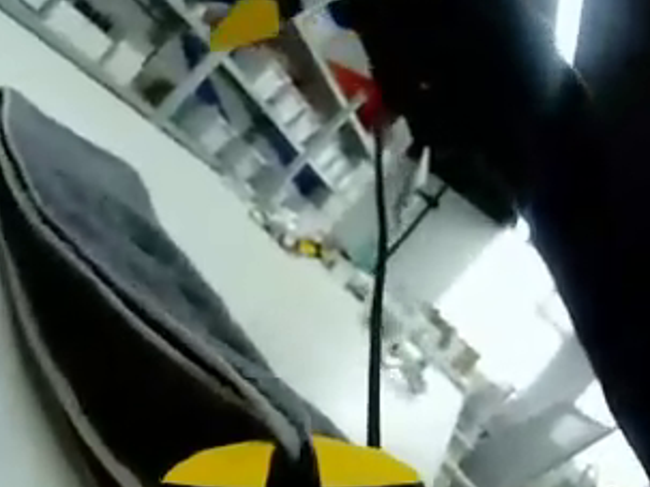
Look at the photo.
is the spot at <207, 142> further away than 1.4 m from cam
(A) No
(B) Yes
(B)
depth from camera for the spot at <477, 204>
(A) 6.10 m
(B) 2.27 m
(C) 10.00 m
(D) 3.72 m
(A)
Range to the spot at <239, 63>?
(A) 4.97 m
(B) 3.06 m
(B)
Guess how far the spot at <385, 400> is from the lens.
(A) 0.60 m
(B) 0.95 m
(A)
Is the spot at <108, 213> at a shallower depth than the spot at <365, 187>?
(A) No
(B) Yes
(B)
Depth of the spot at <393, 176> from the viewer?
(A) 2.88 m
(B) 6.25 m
(B)
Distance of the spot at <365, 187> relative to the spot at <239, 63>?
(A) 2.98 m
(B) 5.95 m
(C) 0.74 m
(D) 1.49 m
(A)
